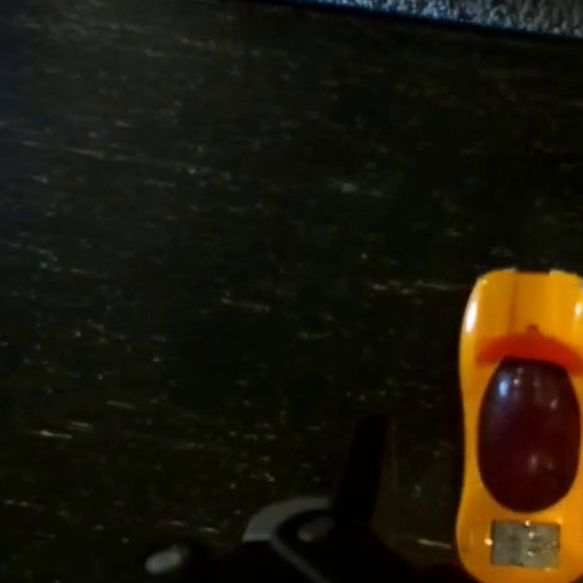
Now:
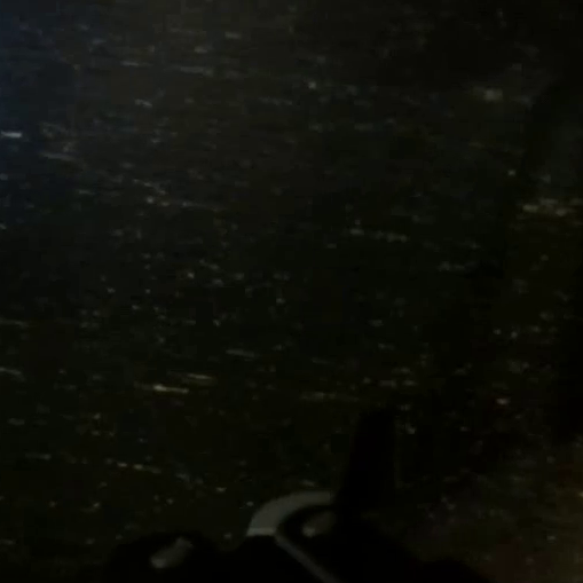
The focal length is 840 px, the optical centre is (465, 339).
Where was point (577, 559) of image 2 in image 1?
out of view
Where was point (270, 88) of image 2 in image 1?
[154, 171]
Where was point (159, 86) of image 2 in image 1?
[55, 165]
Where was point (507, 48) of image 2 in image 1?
[363, 147]
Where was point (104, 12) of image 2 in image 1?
[8, 96]
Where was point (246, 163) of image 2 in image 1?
[131, 236]
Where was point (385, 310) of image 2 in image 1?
[250, 372]
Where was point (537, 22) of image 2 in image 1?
[389, 126]
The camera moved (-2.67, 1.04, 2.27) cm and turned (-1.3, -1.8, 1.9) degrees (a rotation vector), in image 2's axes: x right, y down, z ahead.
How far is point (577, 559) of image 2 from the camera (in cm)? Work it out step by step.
In image 1: out of view, so can't triangulate
Depth by eye: about 17.4 cm
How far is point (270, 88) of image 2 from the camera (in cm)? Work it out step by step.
In image 1: (154, 171)
Lens distortion: small
With the camera's turn undone = (154, 171) rotated by (1.3, 1.8, -1.9) degrees = (177, 163)
Disparity in x = 177 - 270 = -93 px
Pixels from centre = 177 - 465 = -288 px
Depth = (focal length * move right - pixels from centre * move ahead) / disparity = (840 * (-2.67) - (-288) * 2.27) / (-93) = (-2242.8 - (-653.76)) / (-93) = -1589.04 / (-93) = 17.1 cm
